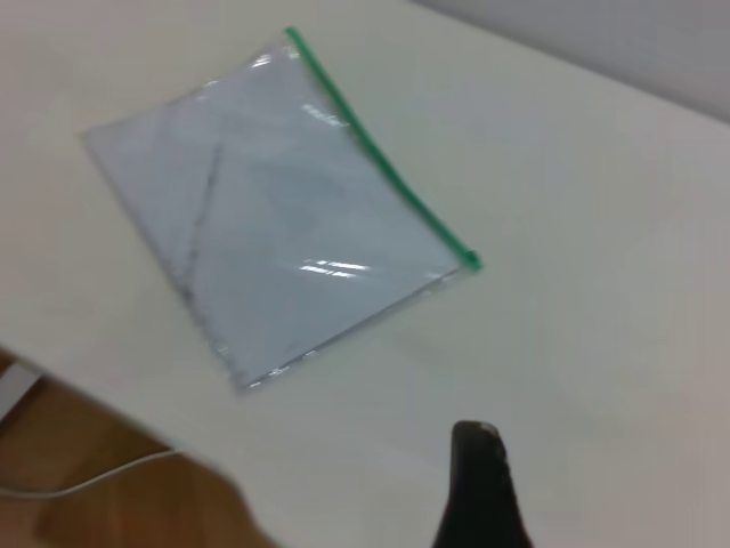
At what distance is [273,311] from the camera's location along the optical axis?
0.565 m

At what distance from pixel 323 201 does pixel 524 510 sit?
31.2 cm

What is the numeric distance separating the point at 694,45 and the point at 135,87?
0.563 meters

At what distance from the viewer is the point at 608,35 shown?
75.0 centimetres

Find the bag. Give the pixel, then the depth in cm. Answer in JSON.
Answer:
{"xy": [264, 206], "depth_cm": 62.5}

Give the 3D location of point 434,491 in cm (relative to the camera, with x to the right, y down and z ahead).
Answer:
(5.3, 15.0, 49.3)

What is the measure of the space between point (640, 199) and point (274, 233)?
348mm

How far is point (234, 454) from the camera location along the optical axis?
496mm

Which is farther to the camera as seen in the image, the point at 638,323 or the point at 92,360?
the point at 638,323

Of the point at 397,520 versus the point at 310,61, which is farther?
the point at 310,61

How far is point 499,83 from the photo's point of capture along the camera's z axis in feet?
2.424

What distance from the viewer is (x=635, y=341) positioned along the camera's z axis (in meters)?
0.576

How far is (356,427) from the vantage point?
515mm

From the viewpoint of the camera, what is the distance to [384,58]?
2.456ft

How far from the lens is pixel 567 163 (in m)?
0.683

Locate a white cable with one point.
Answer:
(119,469)

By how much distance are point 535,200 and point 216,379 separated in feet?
1.105

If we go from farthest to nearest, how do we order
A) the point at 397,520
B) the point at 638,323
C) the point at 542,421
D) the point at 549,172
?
1. the point at 549,172
2. the point at 638,323
3. the point at 542,421
4. the point at 397,520

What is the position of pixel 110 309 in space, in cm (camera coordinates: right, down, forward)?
(-19.8, 2.4, 55.6)
